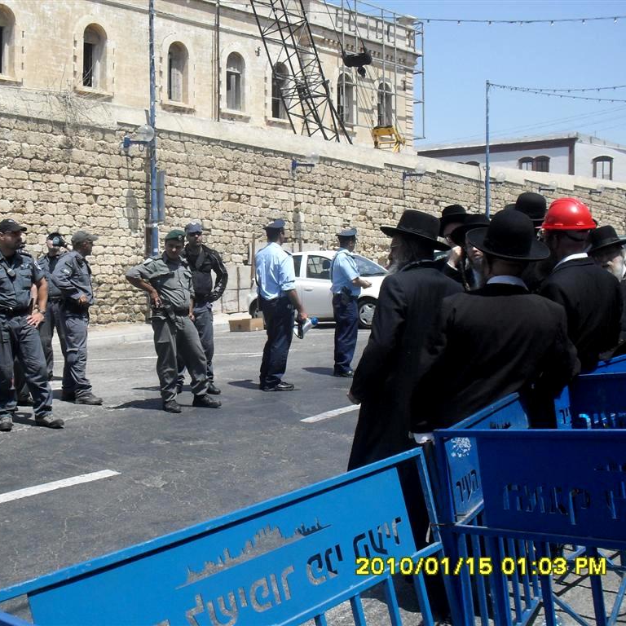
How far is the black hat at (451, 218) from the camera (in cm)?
730.0
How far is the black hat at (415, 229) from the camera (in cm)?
480.0
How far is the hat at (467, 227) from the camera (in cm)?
515.0
